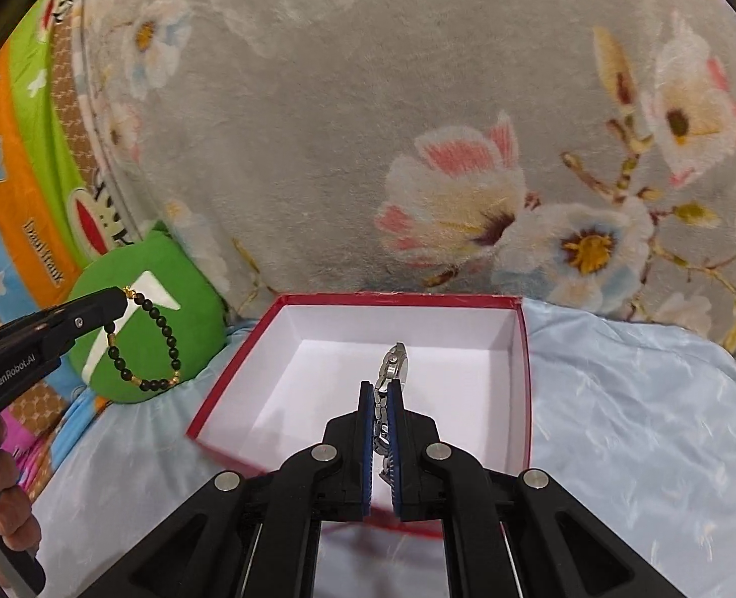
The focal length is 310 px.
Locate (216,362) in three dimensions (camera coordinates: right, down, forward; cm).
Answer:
(-26.4, 10.7, 48.9)

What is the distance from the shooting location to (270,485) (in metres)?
0.06

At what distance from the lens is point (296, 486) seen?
0.06m

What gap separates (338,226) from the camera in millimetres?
395

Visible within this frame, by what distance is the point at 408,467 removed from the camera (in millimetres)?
73

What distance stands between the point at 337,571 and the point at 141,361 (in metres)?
0.46

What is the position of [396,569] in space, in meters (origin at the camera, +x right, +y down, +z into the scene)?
(0.023, 0.241, 0.202)

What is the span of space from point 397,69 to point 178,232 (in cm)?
43.6

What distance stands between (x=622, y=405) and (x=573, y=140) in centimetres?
29.8

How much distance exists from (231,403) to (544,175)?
1.435 feet

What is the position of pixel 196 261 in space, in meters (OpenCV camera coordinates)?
(-0.308, -0.070, 0.498)

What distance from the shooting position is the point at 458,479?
64 millimetres

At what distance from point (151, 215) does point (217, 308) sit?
244 mm

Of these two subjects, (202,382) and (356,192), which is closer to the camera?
(356,192)

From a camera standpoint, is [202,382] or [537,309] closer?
[537,309]

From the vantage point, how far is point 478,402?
0.33m

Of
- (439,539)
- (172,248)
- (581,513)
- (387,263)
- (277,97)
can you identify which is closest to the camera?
(581,513)

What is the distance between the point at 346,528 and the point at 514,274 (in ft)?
1.15

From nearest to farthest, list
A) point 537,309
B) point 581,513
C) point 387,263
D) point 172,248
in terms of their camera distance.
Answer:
point 581,513 < point 537,309 < point 387,263 < point 172,248

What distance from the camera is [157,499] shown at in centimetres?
27.6

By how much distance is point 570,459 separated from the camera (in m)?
0.25

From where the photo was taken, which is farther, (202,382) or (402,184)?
(202,382)

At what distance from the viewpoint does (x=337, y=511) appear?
0.06 meters
